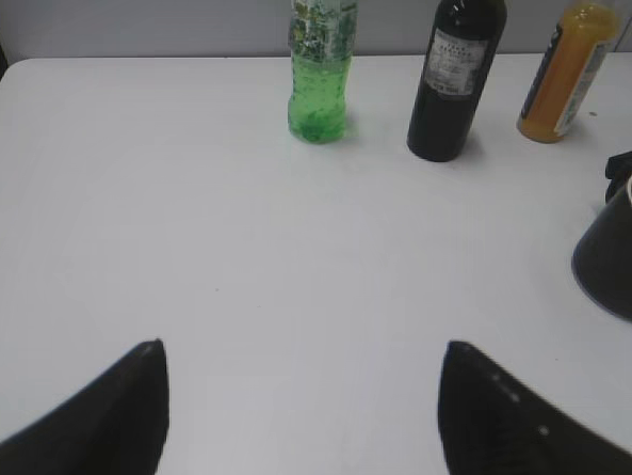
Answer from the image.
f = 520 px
Give the vertical distance between the gripper's pointing direction and the green plastic bottle seen at (323, 24) in the hand-mounted camera view. Say it as you would aloud.

nine centimetres up

Are the gripper fingertips closer than 50 centimetres to the red wine seen at (467, 26)? Reply YES or NO.

YES

After a 75 centimetres push forward along its pointing axis, is the end effector still shy of the green plastic bottle seen at (323, 24)? Reply YES or NO.

NO

Which way should I jog the tool to line it up with the green plastic bottle seen at (323, 24), left or right?

right

Gripper needs to go left or right to reach the black mug seen at (602, 258)?

right

Ignoring left-right and up-down, how far ahead of the fingers along the approach axis is the black mug seen at (602, 258)? Say it as you would aloud.

twenty-five centimetres

